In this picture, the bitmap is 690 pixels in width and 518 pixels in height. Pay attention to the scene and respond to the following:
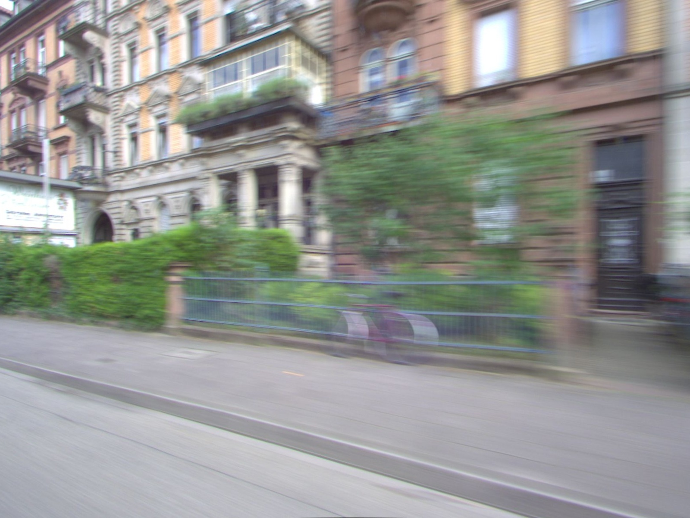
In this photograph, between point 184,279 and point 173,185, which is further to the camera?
point 173,185

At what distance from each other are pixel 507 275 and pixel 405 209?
2.62m

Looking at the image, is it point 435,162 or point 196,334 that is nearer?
point 435,162

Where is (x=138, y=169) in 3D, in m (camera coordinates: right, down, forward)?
(-9.61, -3.99, 19.92)

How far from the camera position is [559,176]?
6136mm

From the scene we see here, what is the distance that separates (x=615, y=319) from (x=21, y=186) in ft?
62.8

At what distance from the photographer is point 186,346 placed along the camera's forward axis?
7727 millimetres

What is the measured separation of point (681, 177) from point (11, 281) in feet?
60.0

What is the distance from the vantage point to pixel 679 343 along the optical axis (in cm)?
637

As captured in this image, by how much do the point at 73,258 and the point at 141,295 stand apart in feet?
9.67

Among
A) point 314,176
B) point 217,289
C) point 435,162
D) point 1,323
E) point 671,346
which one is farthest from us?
point 314,176

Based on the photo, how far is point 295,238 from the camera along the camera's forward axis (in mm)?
12502

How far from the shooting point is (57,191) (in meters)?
16.4

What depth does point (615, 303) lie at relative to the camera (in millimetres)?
9920

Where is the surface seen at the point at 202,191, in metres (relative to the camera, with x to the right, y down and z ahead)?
(-5.90, -2.71, 17.71)

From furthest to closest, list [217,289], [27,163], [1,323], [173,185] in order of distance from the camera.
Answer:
1. [27,163]
2. [173,185]
3. [1,323]
4. [217,289]

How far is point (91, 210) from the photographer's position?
2207cm

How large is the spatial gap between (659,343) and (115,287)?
36.2 ft

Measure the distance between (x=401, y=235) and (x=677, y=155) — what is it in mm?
7094

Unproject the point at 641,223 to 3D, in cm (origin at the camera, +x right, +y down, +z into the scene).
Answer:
(681, -79, 966)

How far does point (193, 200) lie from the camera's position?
1816 cm

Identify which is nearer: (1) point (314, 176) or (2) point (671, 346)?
(2) point (671, 346)

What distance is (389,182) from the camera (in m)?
8.10
